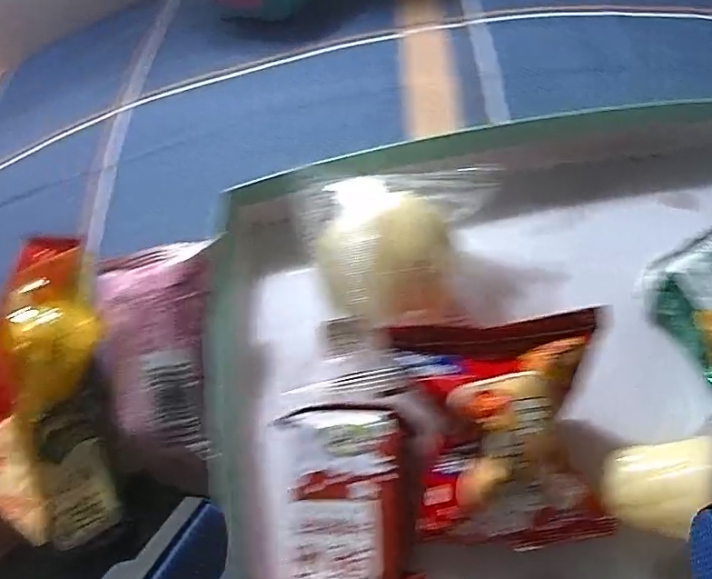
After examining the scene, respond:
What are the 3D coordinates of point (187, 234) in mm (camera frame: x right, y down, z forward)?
(-89, -30, 285)

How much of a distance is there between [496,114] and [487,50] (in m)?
0.053

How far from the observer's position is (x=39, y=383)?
0.637ft

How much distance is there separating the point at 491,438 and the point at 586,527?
0.055 meters

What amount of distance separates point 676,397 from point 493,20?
9.53 inches

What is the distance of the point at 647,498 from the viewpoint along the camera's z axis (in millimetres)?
152

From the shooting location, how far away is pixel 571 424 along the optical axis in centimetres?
19.4

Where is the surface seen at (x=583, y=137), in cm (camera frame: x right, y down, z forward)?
(10.1, -7.1, 23.3)

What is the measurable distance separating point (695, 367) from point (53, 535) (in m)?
0.283

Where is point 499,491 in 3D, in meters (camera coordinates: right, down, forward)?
(0.042, 0.060, 0.156)

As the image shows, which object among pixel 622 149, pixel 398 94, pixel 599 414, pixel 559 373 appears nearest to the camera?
pixel 559 373

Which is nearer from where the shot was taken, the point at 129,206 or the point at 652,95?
the point at 652,95

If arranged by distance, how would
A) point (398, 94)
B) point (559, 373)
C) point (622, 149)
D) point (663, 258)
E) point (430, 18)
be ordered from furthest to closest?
point (430, 18) > point (398, 94) > point (622, 149) > point (663, 258) > point (559, 373)

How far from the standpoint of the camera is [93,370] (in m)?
0.233

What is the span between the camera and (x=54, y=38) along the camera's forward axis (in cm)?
45.3

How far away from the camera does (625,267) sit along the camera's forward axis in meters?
0.216

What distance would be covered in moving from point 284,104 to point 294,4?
0.322 ft

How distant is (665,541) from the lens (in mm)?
166

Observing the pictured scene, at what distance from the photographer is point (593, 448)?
18.8 cm

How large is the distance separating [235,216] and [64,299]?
0.088m

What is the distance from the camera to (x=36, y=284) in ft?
0.665

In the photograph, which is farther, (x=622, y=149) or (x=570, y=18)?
(x=570, y=18)
